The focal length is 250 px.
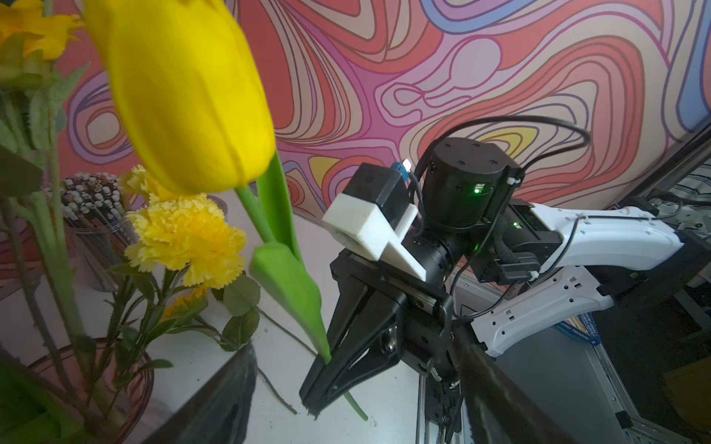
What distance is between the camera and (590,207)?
0.587 metres

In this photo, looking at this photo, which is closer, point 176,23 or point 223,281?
point 176,23

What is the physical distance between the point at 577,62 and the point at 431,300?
1.811 ft

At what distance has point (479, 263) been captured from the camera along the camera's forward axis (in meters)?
0.260

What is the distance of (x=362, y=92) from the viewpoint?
57.8 cm

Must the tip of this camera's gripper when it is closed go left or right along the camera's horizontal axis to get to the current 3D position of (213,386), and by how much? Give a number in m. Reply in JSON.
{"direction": "left", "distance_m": 0.042}

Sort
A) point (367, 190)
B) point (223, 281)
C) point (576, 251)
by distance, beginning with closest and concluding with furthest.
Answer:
point (367, 190), point (223, 281), point (576, 251)

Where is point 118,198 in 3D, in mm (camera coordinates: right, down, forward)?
(-358, -27, 372)

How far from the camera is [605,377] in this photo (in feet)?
2.182

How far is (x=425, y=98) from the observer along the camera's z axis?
55.0cm

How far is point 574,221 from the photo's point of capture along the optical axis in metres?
0.284

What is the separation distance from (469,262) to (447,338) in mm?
79

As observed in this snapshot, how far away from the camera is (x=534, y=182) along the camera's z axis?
0.587 metres

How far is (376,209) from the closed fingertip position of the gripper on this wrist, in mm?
69

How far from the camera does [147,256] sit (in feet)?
0.470

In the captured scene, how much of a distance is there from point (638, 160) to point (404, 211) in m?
0.675

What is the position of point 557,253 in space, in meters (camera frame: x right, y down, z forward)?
(0.211, 0.035, 0.261)

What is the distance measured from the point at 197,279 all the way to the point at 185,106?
134mm

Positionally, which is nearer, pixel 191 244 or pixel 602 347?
pixel 191 244

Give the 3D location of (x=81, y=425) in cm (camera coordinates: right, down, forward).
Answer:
(-22.2, 15.6, 19.9)

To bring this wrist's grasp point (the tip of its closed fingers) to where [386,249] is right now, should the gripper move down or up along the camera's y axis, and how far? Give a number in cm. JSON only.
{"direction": "up", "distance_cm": 3.1}

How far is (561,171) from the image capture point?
55.8 centimetres

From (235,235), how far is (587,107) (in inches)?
25.88

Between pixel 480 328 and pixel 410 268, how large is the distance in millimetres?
351

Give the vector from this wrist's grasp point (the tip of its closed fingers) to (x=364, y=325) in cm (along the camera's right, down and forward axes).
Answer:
(0.5, 2.0, 7.8)

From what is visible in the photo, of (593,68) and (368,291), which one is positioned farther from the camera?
(593,68)

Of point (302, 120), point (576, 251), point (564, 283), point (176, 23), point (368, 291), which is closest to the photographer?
point (176, 23)
